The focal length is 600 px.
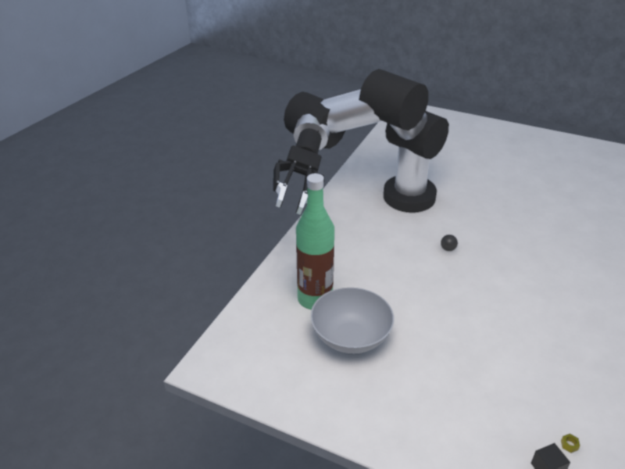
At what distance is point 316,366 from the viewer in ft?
3.742

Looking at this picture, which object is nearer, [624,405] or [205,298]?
[624,405]

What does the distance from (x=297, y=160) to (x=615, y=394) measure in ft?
2.491

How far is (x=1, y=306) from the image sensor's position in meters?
2.480

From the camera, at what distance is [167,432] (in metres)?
2.012

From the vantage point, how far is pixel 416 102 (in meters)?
1.292

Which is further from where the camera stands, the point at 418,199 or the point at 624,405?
the point at 418,199

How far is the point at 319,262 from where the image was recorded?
1178 mm

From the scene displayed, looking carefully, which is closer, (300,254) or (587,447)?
(587,447)

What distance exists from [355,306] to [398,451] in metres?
0.321

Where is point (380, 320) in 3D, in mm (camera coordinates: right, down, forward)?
(135, 172, 1205)

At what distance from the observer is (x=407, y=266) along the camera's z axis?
136.8cm

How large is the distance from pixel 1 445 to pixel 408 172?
5.199 feet

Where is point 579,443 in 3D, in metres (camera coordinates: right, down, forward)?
(0.440, 0.344, 0.996)

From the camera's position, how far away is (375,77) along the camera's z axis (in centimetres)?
130.7

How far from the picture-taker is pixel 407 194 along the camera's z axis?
5.008ft

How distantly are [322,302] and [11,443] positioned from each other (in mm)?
1380
